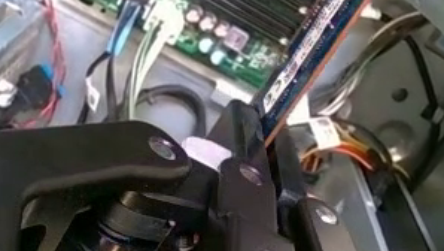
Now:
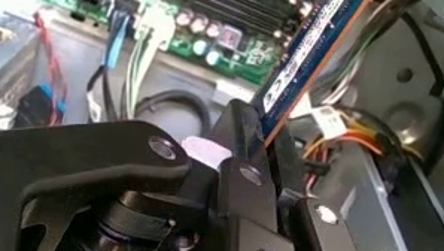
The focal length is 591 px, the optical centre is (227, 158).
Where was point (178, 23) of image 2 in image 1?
[187, 19]
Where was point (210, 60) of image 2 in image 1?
[214, 59]
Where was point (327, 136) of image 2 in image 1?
[320, 146]
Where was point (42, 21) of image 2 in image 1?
[50, 0]
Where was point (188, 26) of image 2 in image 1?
[197, 23]
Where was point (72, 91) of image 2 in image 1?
[71, 74]
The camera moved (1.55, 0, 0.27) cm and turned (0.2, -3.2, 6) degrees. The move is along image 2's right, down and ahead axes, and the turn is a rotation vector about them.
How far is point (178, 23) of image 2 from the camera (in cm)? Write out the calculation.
Same point in image 1: (187, 19)
Lens distortion: small
With the camera's turn undone = (187, 19) rotated by (-0.2, 3.2, -6) degrees = (206, 25)
Shift in x = 206 - 178 = 28 px
Pixels from centre = 206 - 227 = -21 px
Depth = (focal length * move right - pixels from centre * move ahead) / shift = (591 * 1.55 - (-21) * 0.27) / 28 = (916.05 - (-5.67)) / 28 = 921.72 / 28 = 32.9 cm
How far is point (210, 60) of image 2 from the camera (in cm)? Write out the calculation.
Same point in image 1: (214, 59)
Lens distortion: small
With the camera's turn undone = (214, 59) rotated by (-0.2, 3.2, -6) degrees = (237, 61)
Shift in x = 237 - 210 = 27 px
Pixels from centre = 237 - 227 = 10 px
Depth = (focal length * move right - pixels from centre * move ahead) / shift = (591 * 1.55 - 10 * 0.27) / 27 = (916.05 - 2.7) / 27 = 913.35 / 27 = 33.8 cm
